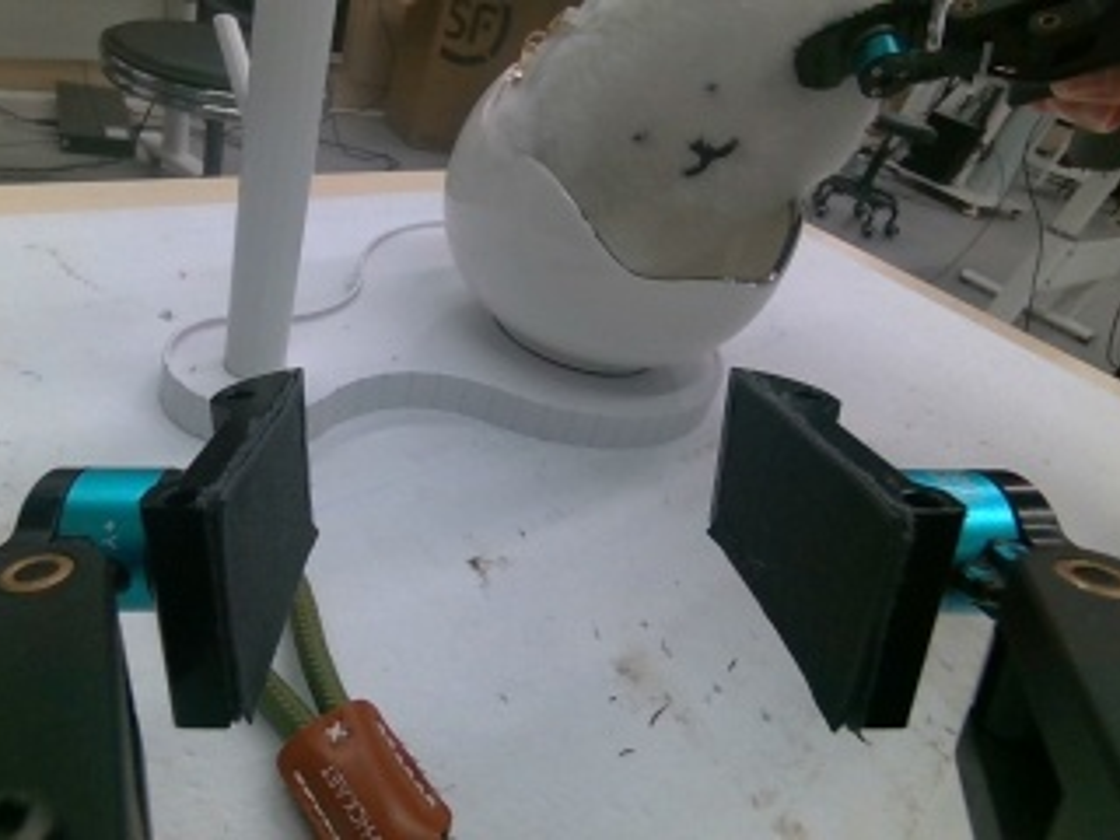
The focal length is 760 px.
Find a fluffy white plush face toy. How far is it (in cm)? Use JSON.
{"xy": [656, 106], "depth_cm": 24.9}
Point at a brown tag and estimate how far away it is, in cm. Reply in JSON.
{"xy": [362, 792], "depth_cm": 15.0}
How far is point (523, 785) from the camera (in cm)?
17.4
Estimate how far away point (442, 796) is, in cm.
16.8
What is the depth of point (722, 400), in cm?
34.7
